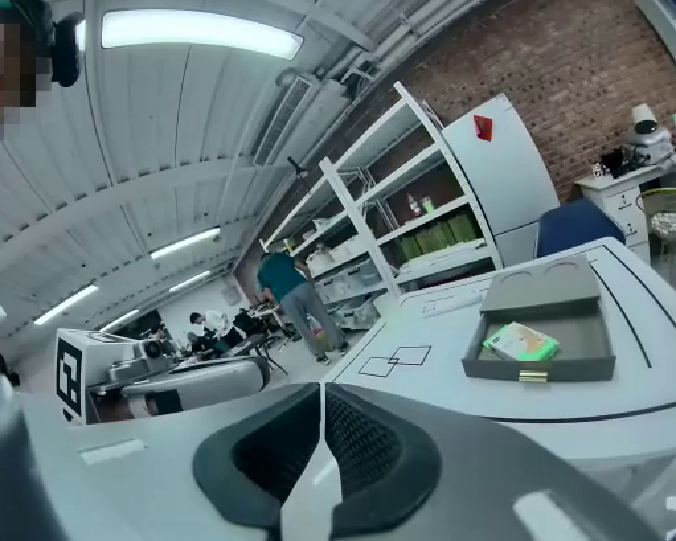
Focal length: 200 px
Question: What is the distance between the camera and the spot at (275, 142)?
Answer: 6.8 feet.

Question: Quick one: the spot at (438, 371) or the spot at (205, 286), which is farther out from the camera?
Answer: The spot at (205, 286).

Question: Estimate how far from the lens the spot at (369, 300) is.
Answer: 7.4 feet.

Question: Compute the depth of the spot at (327, 242) in camera coordinates.
Answer: 10.4 feet.

Question: Range to the spot at (237, 244)?
Answer: 16.4 feet.

Question: For this image, is the spot at (191, 283) less than 10 feet away from the camera?
Answer: No.

